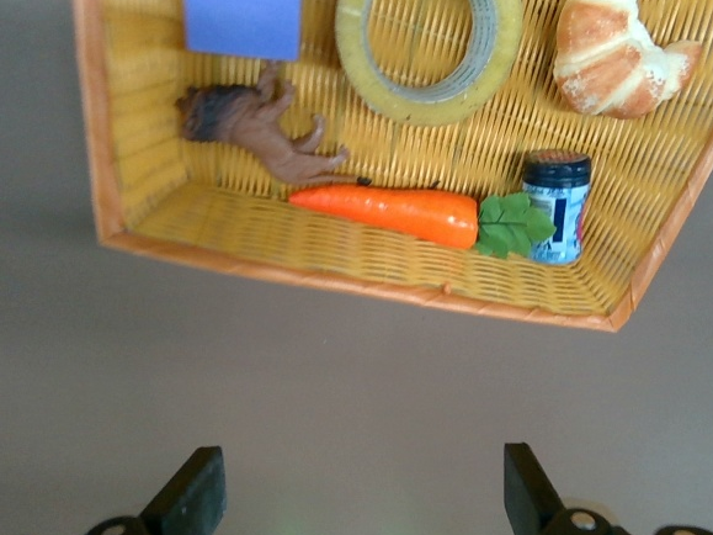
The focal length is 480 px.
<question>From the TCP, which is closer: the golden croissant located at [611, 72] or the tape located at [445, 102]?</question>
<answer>the tape</answer>
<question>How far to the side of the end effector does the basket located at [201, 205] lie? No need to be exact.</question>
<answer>left by 126 mm</answer>
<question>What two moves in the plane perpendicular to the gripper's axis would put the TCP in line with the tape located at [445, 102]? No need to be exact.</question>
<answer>right by 43 mm / up by 153 mm</answer>
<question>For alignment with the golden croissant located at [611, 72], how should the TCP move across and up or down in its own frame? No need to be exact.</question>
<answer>right by 150 mm / up by 174 mm</answer>
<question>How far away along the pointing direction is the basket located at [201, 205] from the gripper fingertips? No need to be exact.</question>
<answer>about 185 mm</answer>
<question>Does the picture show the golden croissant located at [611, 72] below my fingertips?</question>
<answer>no</answer>
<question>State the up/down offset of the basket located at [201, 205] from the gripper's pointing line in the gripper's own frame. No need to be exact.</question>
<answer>up by 91 mm</answer>
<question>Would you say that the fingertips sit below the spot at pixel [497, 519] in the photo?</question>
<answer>no</answer>
